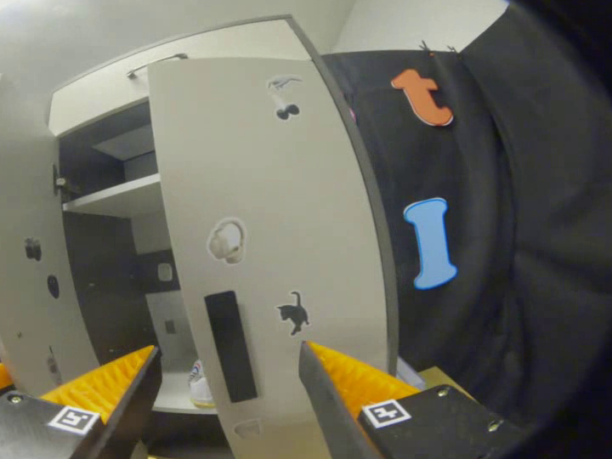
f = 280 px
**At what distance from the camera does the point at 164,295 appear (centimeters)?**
Estimated at 59.4 cm.

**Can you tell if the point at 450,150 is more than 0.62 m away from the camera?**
Yes.

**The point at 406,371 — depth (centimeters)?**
Around 57.2 cm.

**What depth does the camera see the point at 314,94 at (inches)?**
That's 12.8 in.

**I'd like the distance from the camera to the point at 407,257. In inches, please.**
About 32.3 in.

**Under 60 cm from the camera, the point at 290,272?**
Yes.

